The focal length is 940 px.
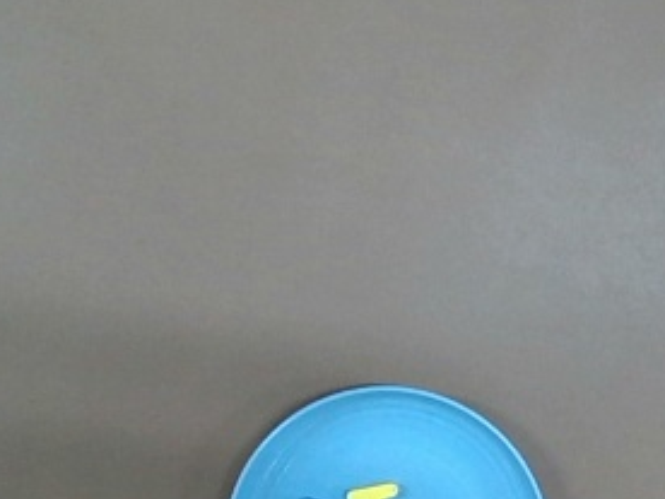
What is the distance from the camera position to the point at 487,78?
1.871 feet

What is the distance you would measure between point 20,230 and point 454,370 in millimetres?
281

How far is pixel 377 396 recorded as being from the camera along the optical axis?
55.6cm

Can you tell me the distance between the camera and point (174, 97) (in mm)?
596

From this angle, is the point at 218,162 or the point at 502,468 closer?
the point at 502,468

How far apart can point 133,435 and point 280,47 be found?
10.05 inches

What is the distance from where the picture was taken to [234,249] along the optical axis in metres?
0.589

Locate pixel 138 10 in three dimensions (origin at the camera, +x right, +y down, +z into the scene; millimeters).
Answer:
(-114, -142, 601)

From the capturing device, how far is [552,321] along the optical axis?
1.837ft

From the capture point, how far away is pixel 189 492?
58.8 centimetres

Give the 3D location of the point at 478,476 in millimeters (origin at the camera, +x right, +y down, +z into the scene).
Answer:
(90, 139, 558)

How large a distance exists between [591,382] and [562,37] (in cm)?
20.9

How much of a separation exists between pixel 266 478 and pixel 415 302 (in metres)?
0.141

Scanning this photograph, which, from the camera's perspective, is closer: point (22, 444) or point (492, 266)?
point (492, 266)

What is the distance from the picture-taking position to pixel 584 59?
22.14 inches

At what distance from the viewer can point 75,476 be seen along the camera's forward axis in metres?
0.599

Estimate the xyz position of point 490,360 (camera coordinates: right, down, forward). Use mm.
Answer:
(97, 68, 565)

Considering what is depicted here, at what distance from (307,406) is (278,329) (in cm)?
5.1

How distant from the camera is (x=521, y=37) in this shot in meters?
0.568

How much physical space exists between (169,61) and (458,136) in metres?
0.181
